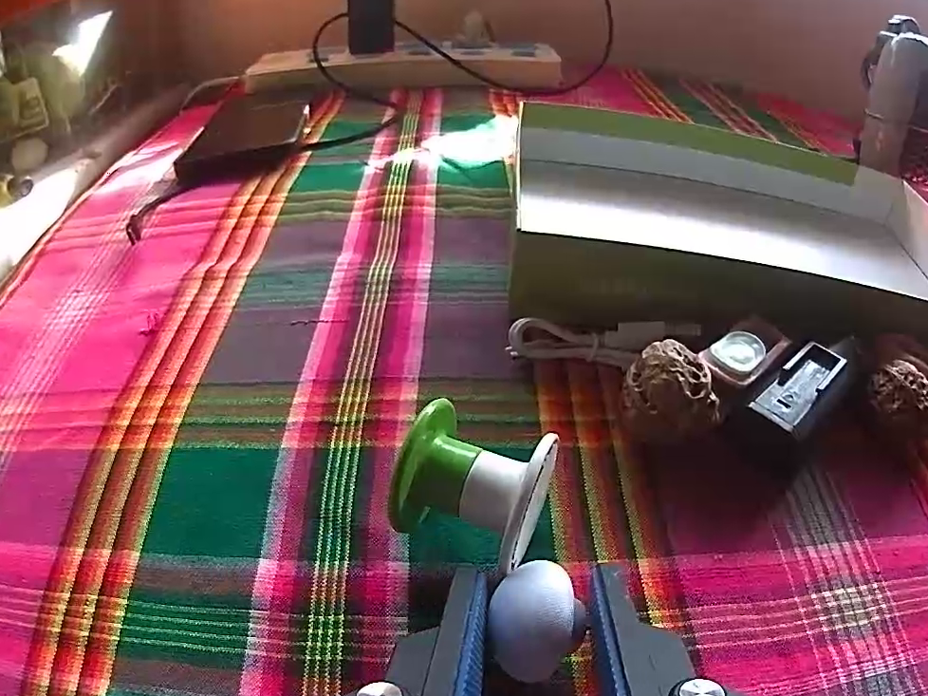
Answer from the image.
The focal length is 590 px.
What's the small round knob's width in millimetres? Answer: 19 mm
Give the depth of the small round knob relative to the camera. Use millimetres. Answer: 108 mm
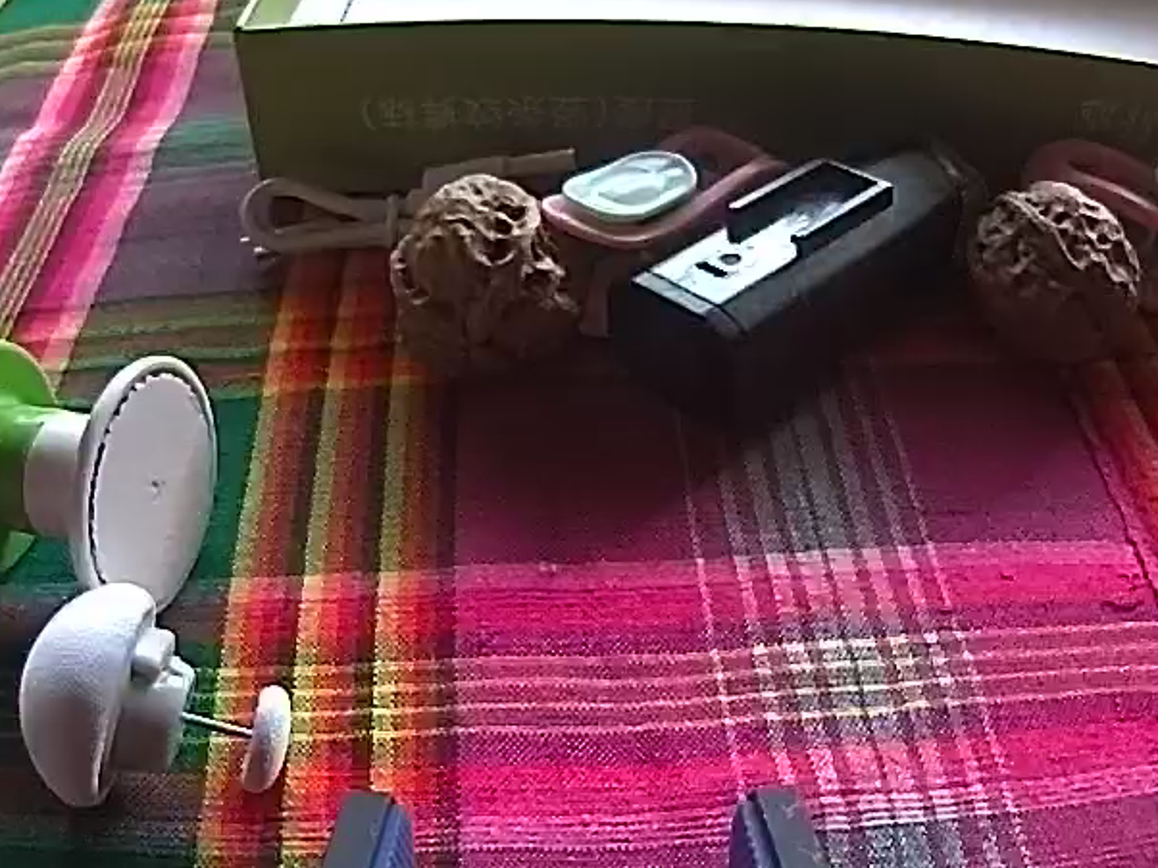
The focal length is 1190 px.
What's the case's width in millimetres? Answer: 27 mm
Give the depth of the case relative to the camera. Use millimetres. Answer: 163 mm
